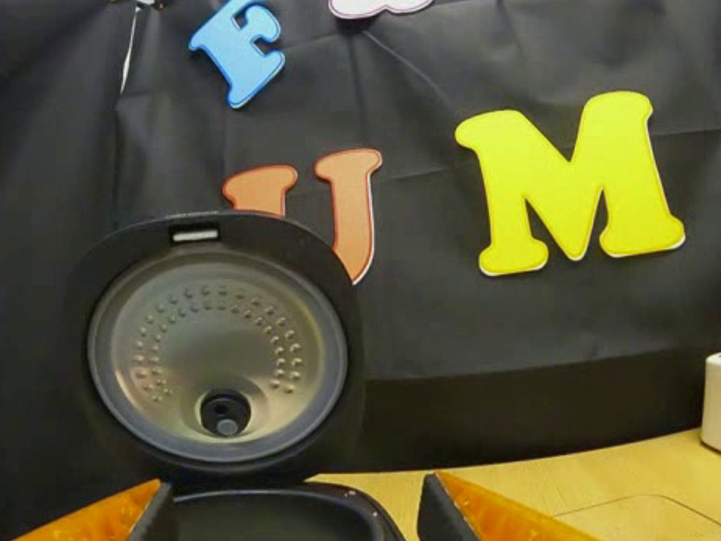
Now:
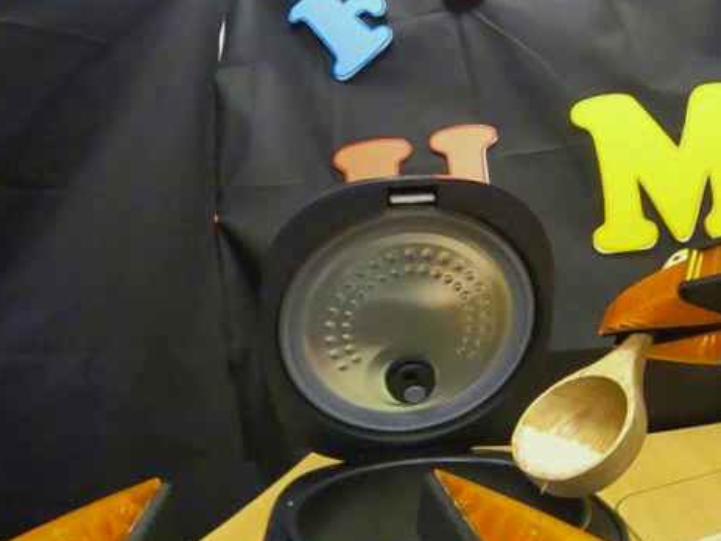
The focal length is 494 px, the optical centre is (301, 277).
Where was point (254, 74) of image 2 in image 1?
[154, 103]
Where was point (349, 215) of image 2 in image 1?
[139, 253]
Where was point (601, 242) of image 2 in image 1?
[488, 264]
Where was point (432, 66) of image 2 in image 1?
[322, 90]
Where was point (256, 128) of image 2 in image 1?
[151, 157]
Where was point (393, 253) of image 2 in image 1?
[189, 289]
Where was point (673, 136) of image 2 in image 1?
[564, 151]
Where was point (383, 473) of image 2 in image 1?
[211, 501]
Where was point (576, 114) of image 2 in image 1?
[462, 133]
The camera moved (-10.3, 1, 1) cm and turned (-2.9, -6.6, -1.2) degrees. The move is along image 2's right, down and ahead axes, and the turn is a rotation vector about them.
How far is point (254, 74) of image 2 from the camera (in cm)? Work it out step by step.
In image 1: (154, 103)
Lens distortion: too large to triangulate
Depth ≈ 102.9 cm
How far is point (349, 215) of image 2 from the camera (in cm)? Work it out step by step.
In image 1: (139, 253)
Lens distortion: too large to triangulate
Depth ≈ 31.6 cm
